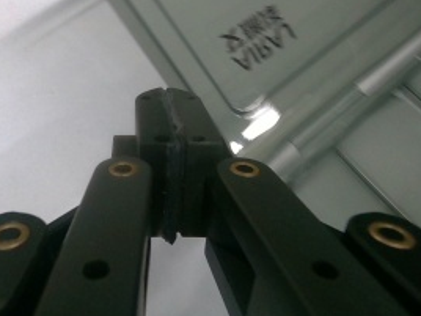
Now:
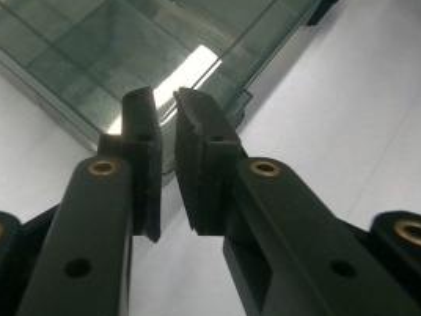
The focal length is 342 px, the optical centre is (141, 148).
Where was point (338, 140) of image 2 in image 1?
out of view
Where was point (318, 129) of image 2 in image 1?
out of view
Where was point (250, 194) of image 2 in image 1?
on the gripper
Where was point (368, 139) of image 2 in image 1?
out of view
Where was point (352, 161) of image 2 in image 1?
out of view
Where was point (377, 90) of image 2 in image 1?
out of view
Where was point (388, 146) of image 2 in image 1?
out of view
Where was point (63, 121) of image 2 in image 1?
out of view
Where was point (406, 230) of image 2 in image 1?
on the gripper
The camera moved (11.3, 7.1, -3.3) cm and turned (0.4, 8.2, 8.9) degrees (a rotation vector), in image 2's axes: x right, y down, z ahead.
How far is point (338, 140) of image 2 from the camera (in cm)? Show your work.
In image 1: out of view, so can't triangulate
Estimated depth ~ 17.7 cm
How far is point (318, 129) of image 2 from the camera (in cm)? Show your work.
In image 1: out of view, so can't triangulate
Estimated depth ~ 17.7 cm
